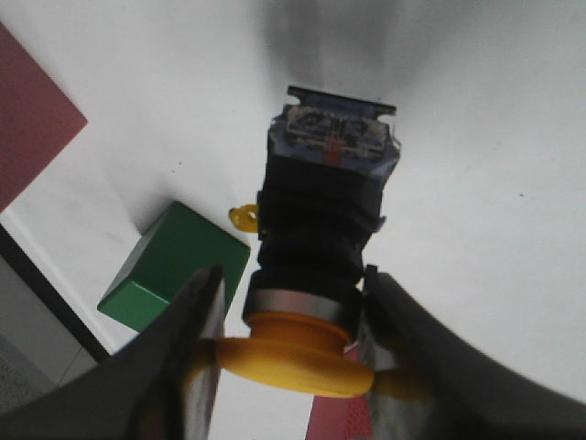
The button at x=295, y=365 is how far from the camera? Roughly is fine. It's about 9 centimetres away.
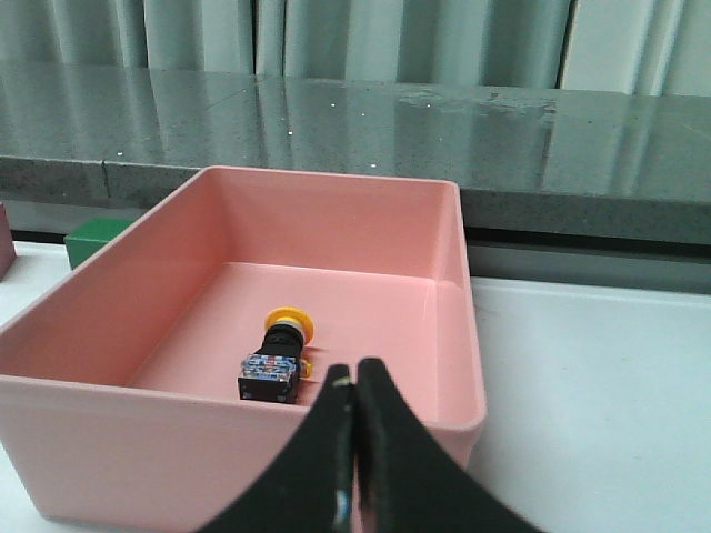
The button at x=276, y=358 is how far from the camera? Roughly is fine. It's about 35 centimetres away.
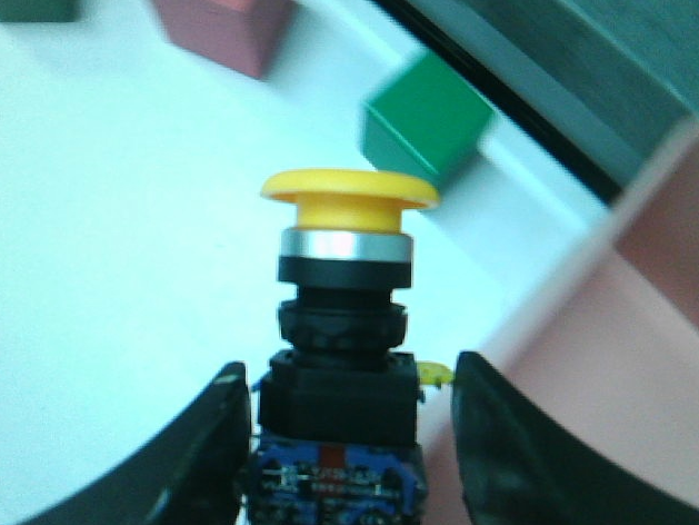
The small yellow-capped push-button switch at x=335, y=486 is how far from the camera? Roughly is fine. It's about 9 centimetres away.
